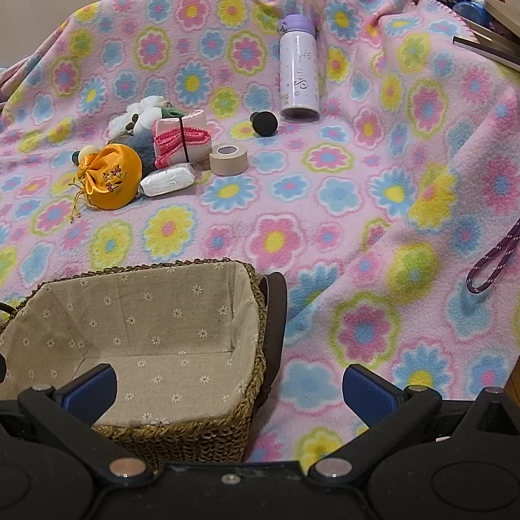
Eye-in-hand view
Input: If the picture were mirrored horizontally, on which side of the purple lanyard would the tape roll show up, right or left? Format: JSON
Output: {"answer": "right"}
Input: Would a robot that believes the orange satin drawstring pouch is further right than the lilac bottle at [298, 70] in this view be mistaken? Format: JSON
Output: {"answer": "yes"}
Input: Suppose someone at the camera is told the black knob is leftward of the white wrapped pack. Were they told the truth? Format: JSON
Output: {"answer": "no"}
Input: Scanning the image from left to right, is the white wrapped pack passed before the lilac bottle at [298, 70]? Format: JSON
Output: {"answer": "yes"}
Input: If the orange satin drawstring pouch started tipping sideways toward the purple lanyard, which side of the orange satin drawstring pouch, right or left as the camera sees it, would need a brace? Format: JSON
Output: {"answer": "right"}
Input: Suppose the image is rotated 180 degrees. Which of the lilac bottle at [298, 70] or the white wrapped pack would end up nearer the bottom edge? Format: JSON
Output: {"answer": "the lilac bottle"}
